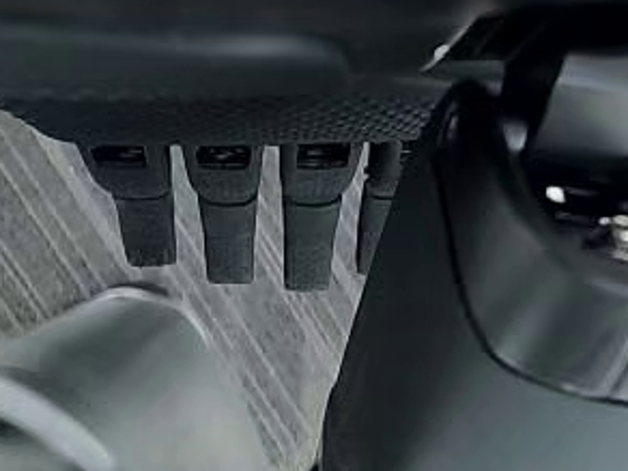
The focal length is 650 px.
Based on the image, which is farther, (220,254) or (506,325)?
(220,254)

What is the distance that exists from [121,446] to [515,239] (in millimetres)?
88

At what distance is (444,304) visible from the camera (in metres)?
0.063

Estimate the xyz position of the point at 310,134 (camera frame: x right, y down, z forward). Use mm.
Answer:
(-1, -16, 103)

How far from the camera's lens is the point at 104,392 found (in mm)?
168

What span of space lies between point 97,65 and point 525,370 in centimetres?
4.9

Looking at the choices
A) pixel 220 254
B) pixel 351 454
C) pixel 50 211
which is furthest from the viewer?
pixel 50 211

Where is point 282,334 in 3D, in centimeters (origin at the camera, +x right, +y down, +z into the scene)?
(-2.9, 8.8, 56.7)

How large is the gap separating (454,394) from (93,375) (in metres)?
0.139

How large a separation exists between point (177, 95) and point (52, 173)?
486 mm

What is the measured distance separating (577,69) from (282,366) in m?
0.529

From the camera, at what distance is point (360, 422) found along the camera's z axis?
0.079m

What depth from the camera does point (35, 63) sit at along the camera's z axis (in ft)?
0.207

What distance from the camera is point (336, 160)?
0.429ft

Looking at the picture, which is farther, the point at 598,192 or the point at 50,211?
the point at 50,211

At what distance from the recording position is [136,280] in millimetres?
531

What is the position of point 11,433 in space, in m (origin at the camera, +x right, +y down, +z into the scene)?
(-0.051, 0.034, 0.106)

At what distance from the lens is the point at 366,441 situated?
0.255 feet

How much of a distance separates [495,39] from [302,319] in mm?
516

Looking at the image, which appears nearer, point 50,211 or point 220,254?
point 220,254

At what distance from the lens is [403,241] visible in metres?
0.069

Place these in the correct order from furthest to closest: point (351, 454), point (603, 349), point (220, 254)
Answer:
point (220, 254)
point (351, 454)
point (603, 349)

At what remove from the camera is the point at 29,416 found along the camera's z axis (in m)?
0.109
